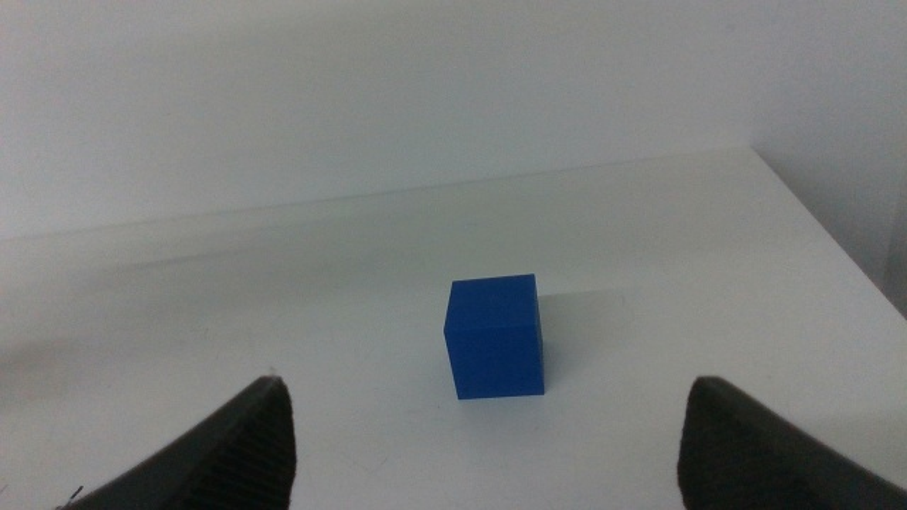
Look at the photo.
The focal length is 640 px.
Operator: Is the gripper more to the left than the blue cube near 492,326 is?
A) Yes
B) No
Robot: A
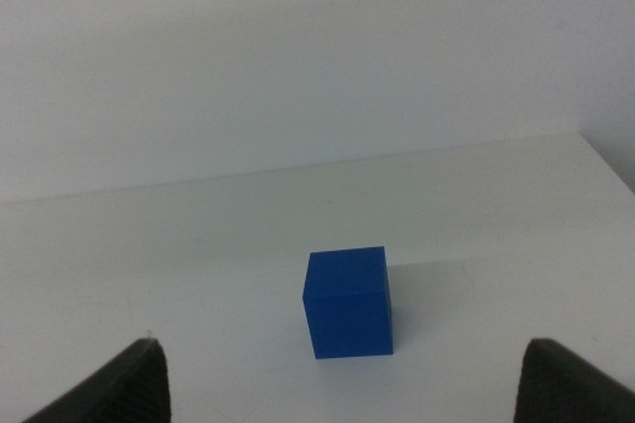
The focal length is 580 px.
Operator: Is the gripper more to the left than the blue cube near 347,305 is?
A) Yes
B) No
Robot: A
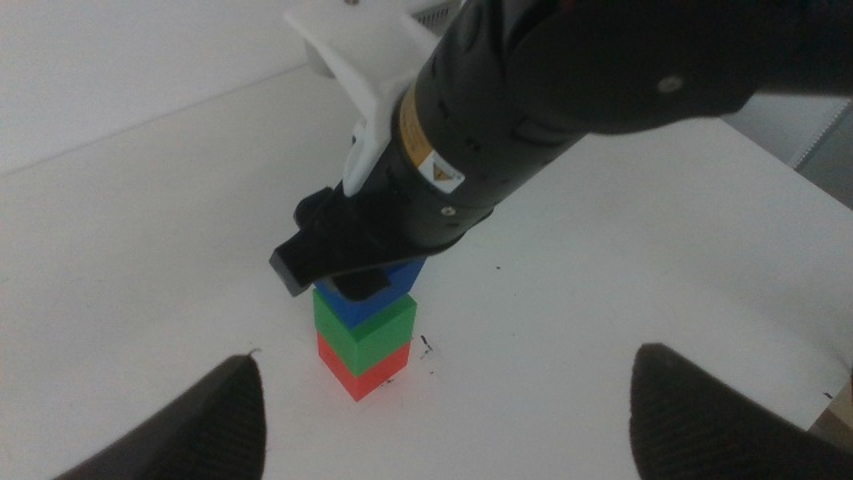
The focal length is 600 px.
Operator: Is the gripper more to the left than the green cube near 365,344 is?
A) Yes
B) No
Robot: B
